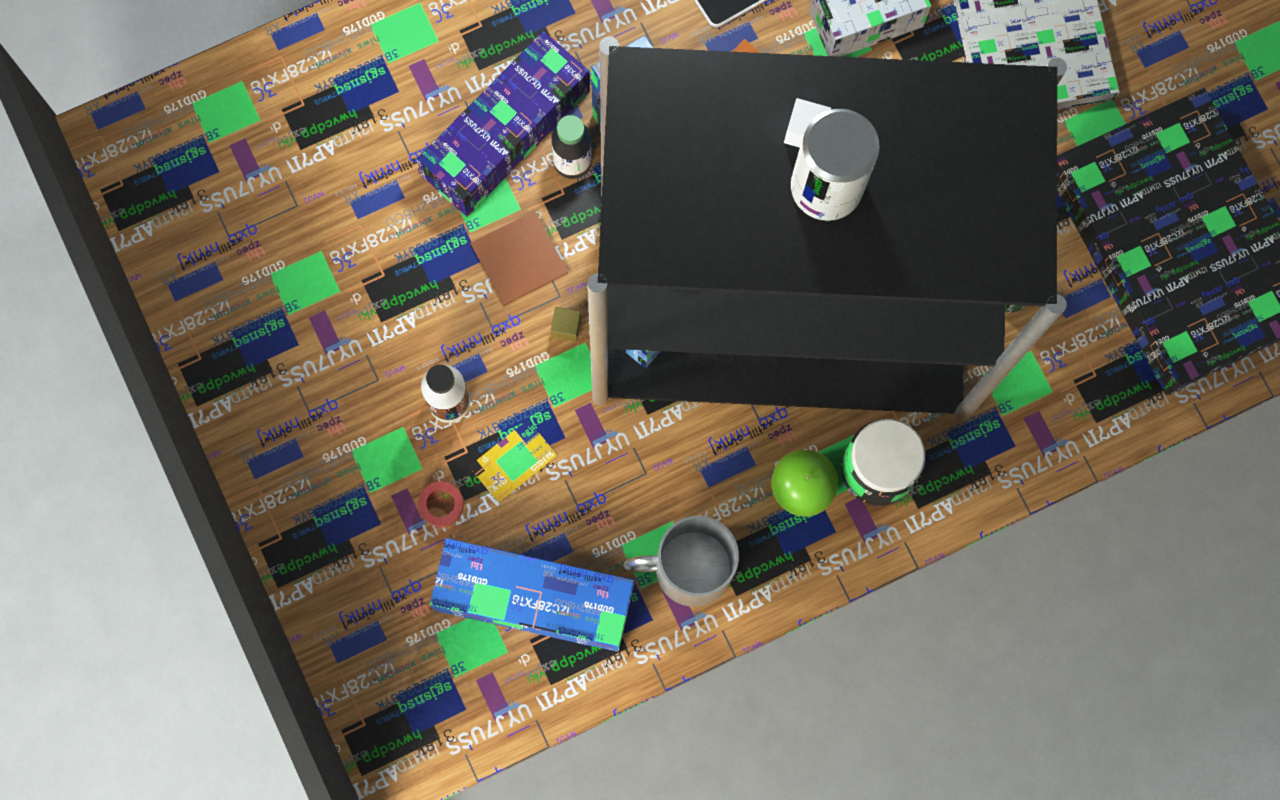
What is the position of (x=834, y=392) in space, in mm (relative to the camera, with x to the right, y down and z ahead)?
(223, -9, 2347)

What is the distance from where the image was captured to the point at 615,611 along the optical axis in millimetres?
2232

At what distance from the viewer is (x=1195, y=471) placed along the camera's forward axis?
2.983 meters

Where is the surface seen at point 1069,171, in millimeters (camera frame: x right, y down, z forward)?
(494, -263, 2358)

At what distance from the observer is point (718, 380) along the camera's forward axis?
92.42 inches

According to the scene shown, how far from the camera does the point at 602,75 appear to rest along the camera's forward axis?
76.94 inches

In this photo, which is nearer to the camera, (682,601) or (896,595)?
(682,601)

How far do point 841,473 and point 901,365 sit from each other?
0.144m

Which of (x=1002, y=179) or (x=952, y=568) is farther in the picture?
(x=952, y=568)

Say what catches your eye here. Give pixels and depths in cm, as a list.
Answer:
- bottle (571, 147): 231.2 cm
- can (834, 164): 174.8 cm

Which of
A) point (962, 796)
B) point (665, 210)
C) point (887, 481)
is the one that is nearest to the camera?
point (665, 210)

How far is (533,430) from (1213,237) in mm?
808

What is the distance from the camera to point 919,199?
1.871m

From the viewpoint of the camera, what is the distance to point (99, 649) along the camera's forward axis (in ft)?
9.545

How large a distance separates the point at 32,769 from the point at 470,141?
117.4 cm

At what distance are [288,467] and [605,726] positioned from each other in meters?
0.769

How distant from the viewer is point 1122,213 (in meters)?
2.349

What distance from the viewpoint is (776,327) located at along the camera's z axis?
2.103 metres
